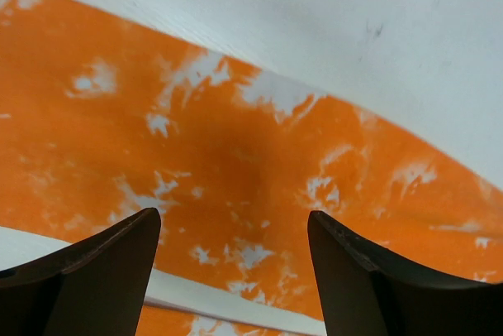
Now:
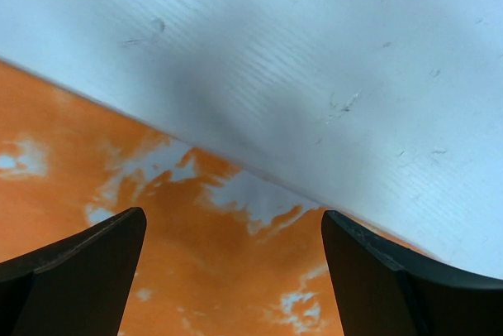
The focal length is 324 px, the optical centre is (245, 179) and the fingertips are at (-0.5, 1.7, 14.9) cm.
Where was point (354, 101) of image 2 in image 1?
[383, 26]
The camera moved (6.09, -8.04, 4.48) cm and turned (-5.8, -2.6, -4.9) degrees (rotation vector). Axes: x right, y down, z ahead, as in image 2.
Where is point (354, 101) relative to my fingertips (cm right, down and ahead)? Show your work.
In image 1: (383, 26)
Lens distortion: small
Corrected for the turn = (383, 26) rotated by (5.8, 2.6, 4.9) degrees = (424, -6)
Shift in y = -6 - 101 = -107 px
Pixels from centre = -6 - 179 = -185 px
Depth = (focal length · move down - pixels from centre · move ahead) / shift = (324 · (-8.04) - (-185) · 4.48) / (-107) = (-2604.96 - (-828.8)) / (-107) = -1776.16 / (-107) = 16.6 cm
Right of the camera = (x - centre x) · depth / focal length = (354 - 245) · 16.6 / 324 = 5.6 cm
Down from the camera = (y - centre y) · depth / focal length = (101 - 179) · 16.6 / 324 = -4.0 cm
From the fingertips = (right, down, depth) - fingertips = (5.6, -4.0, 16.6) - (-0.5, 1.7, 14.9) = (6.1, -5.7, 1.7) cm
Between the fingers? no
